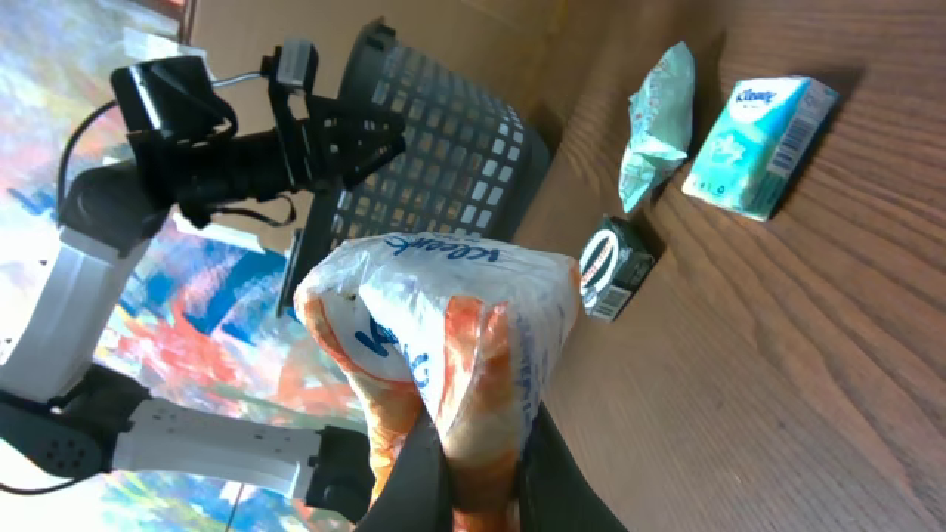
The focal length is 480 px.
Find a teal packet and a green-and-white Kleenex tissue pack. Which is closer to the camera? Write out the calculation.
Teal packet: pixel (661, 102), depth: about 34.8 cm
Green-and-white Kleenex tissue pack: pixel (776, 110), depth: about 24.7 cm
Comparison: 24.7 < 34.8
Closer to the camera: green-and-white Kleenex tissue pack
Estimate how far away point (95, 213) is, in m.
0.396
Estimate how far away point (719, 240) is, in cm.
29.8
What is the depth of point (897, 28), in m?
0.231
